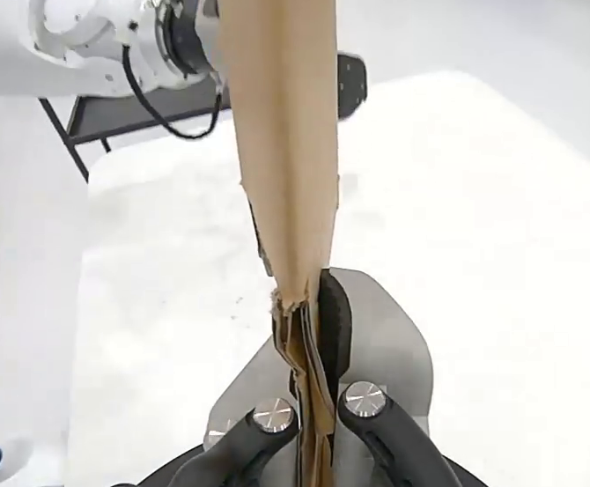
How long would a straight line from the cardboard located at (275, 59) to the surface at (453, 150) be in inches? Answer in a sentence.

As the crow flies, the cardboard located at (275, 59) to the surface at (453, 150) is 20.3 inches.

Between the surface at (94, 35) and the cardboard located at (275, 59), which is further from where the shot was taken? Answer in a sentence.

Of the cardboard located at (275, 59) and the surface at (94, 35), the one sitting further away is the surface at (94, 35).

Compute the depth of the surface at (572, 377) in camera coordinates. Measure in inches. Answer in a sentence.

The camera's distance to the surface at (572, 377) comes out to 11.8 inches.

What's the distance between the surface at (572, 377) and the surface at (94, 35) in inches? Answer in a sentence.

The surface at (94, 35) lies at a distance from the surface at (572, 377) of about 18.4 inches.

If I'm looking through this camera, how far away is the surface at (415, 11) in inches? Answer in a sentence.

The camera is separated from the surface at (415, 11) by 115.5 inches.

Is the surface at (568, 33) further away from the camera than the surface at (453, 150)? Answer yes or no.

yes

